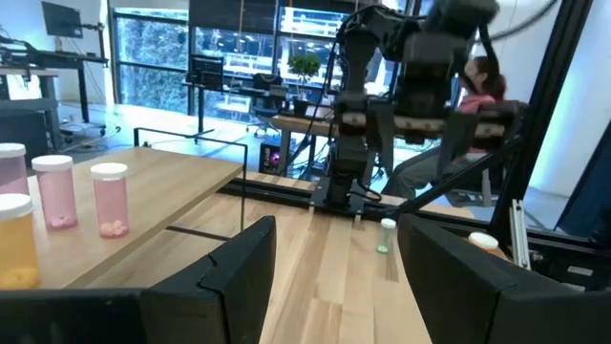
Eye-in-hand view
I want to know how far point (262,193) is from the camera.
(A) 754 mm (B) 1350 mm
A

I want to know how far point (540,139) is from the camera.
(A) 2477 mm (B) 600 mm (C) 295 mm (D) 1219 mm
B

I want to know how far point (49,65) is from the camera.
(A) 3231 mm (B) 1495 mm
A

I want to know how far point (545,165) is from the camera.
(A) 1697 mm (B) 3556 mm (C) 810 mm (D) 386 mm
B

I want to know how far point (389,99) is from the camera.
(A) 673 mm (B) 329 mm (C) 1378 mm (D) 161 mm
B

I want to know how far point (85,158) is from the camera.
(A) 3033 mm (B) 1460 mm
A

